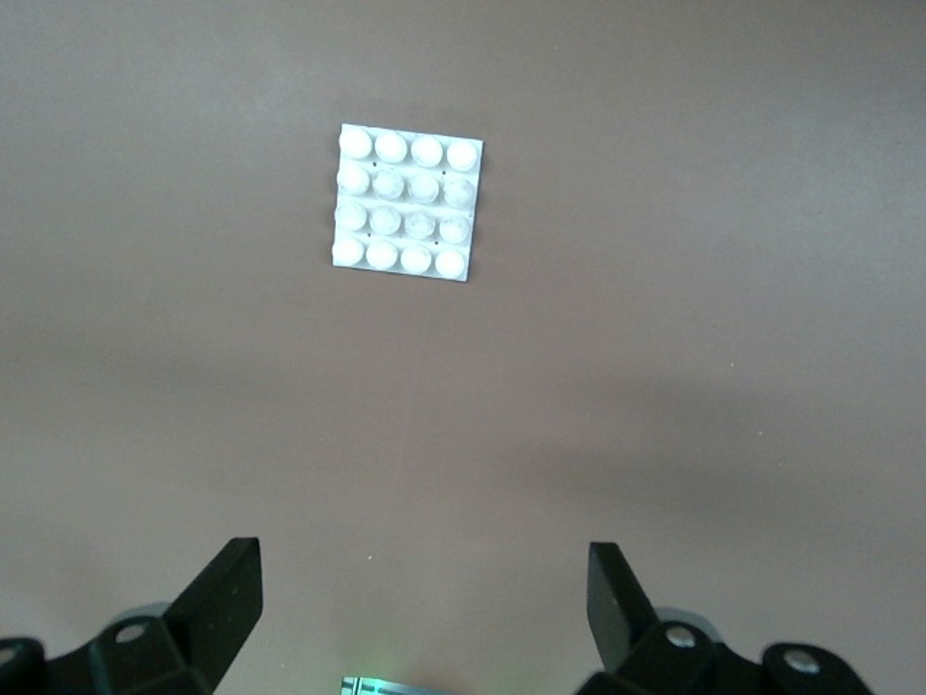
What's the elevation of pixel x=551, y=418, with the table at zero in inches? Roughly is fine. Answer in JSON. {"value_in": 0}
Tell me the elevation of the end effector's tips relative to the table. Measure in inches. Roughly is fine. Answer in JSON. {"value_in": 15}
